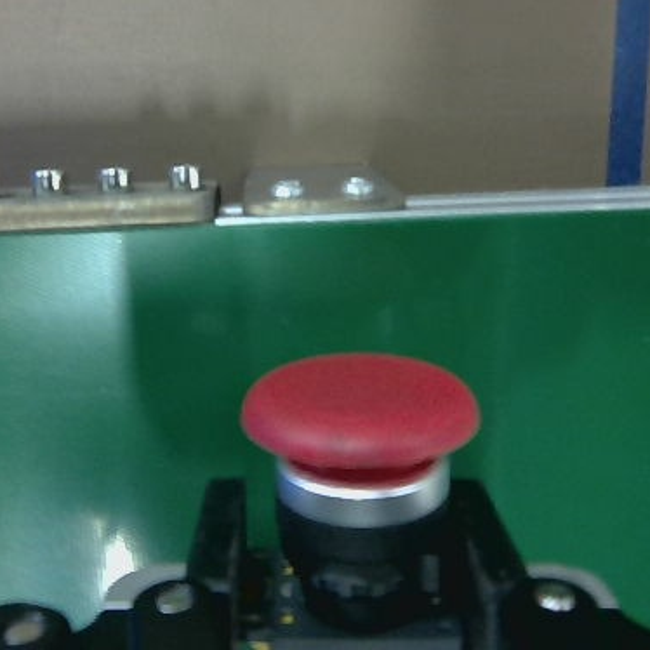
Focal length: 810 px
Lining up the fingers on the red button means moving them 0.3 cm left and 3.0 cm up.
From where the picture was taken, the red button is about 13.6 cm away.
